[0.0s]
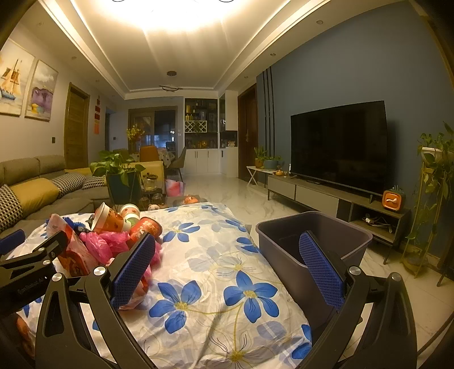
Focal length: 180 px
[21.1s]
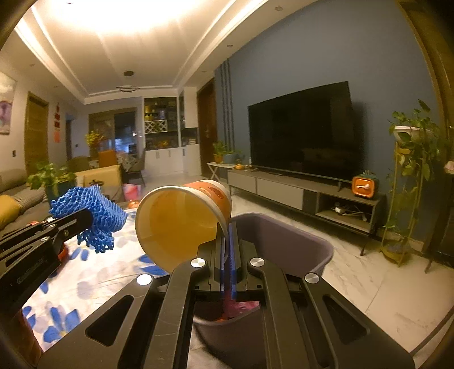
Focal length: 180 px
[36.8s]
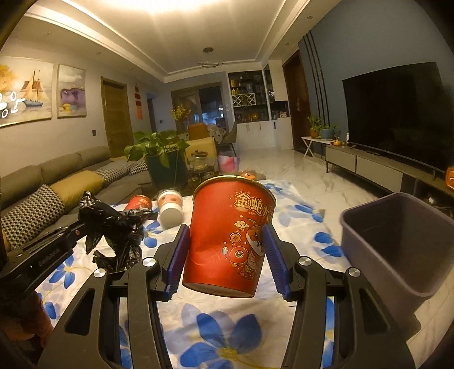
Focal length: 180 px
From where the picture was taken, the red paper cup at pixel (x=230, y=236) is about 0.11 meters away.
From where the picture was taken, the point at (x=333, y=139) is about 2.25 meters away.
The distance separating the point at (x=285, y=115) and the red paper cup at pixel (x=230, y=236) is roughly 4.82 meters.
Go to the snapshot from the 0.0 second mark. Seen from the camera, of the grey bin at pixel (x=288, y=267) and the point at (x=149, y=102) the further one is the point at (x=149, y=102).
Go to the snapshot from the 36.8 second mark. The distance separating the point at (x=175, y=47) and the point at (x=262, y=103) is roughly 2.91 meters.
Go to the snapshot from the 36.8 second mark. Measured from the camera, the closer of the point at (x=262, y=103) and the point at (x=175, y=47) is the point at (x=175, y=47).
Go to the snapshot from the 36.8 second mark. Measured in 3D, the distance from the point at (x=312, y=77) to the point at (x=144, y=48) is 3.28 meters.
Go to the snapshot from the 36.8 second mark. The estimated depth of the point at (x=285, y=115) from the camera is 4.25 meters.
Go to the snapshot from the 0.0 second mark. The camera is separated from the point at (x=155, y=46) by 2.15 meters.
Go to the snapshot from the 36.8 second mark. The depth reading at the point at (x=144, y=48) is 2.35 meters.
